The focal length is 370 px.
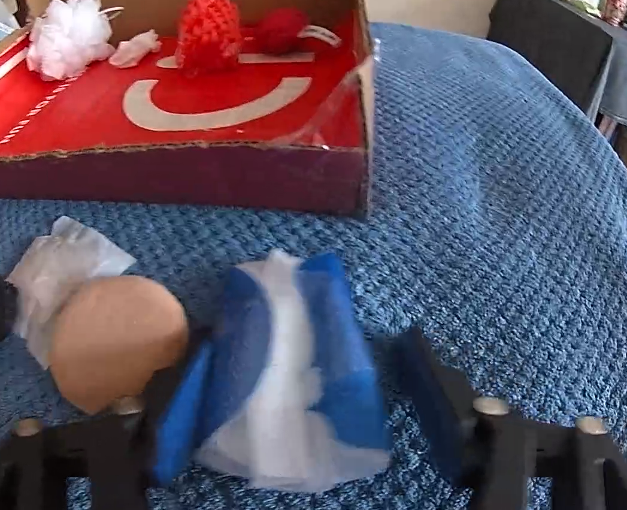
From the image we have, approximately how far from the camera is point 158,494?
8.6cm

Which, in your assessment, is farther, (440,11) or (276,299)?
(440,11)

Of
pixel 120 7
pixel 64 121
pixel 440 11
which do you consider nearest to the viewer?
pixel 64 121

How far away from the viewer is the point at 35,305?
0.120m

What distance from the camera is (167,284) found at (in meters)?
0.134

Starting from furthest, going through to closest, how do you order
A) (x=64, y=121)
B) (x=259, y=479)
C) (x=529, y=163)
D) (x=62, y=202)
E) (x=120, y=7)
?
(x=120, y=7) > (x=64, y=121) > (x=529, y=163) > (x=62, y=202) > (x=259, y=479)

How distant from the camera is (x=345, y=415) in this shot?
84mm

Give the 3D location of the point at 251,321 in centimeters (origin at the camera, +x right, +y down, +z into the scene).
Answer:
(-1.9, 2.0, 10.8)

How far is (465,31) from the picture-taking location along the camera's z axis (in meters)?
1.093

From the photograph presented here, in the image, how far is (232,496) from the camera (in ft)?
0.286

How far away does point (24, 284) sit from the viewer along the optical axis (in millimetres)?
123

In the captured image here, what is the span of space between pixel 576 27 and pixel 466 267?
0.905m

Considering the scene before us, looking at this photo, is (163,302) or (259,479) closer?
(259,479)

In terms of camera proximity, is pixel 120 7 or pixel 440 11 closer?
pixel 120 7

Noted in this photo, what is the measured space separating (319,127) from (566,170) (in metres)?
0.168

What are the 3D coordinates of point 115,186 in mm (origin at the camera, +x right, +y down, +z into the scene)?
(-88, -30, 145)

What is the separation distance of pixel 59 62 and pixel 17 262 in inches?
9.19

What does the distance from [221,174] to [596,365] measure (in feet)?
0.537

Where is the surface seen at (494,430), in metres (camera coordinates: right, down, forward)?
(0.039, 0.038, 0.066)

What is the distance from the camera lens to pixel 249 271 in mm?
123

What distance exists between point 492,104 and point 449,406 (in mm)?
229

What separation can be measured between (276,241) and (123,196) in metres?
0.078

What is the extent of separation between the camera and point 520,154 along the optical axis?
7.52 inches
